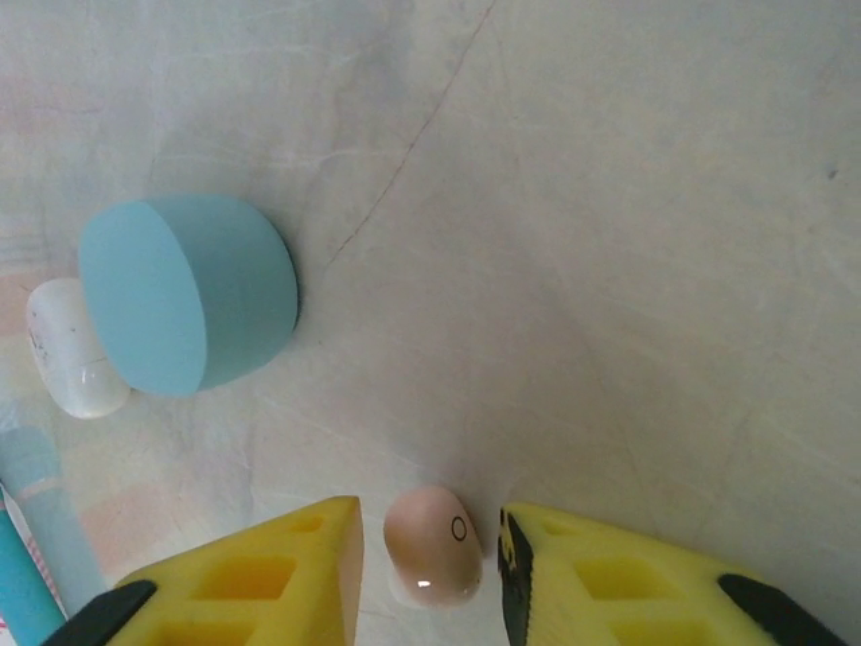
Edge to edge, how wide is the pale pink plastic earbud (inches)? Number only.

0.6

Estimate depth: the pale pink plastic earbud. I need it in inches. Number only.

3.5

